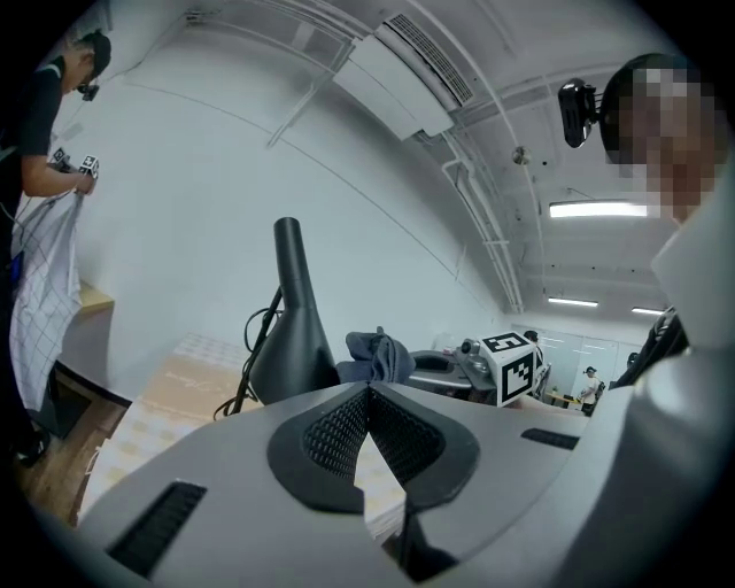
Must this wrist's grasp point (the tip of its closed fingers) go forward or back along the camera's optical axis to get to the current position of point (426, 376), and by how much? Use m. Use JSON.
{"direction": "forward", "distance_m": 0.089}

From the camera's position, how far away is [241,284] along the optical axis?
37.10 inches

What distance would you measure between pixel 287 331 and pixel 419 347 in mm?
2039

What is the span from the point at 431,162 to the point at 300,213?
2.024m

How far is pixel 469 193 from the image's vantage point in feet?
5.589

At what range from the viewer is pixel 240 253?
92.6cm

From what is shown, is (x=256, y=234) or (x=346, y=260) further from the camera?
(x=346, y=260)

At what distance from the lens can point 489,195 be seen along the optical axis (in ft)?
6.374

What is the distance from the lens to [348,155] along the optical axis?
1289 millimetres

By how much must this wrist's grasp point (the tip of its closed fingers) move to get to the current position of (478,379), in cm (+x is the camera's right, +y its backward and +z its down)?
(13.1, -7.5, 5.4)

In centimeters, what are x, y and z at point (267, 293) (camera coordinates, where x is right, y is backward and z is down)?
(-65.8, -103.8, -1.0)

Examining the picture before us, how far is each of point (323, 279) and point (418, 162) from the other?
1.907 metres

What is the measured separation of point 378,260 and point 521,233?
136.29 inches

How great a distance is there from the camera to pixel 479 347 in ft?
0.724

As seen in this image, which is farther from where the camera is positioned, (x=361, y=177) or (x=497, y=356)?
(x=361, y=177)

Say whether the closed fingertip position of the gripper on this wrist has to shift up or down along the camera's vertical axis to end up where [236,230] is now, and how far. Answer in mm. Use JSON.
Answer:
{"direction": "up", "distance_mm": 459}

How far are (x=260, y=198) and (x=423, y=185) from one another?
181.6 centimetres

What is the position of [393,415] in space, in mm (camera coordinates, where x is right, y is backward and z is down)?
(13, -80, 63)

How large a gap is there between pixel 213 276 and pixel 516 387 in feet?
4.349

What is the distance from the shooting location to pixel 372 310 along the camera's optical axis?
5.105ft

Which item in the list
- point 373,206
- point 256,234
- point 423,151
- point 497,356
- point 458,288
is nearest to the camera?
point 497,356

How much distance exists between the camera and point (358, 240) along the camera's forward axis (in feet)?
4.670

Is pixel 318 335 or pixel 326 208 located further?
pixel 326 208

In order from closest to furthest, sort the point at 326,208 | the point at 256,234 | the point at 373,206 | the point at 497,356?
1. the point at 497,356
2. the point at 256,234
3. the point at 326,208
4. the point at 373,206

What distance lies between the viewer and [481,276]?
3.057 m

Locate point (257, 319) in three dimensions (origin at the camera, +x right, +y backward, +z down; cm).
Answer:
(-70.7, -100.0, 16.0)

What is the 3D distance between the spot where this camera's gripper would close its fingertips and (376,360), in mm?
81
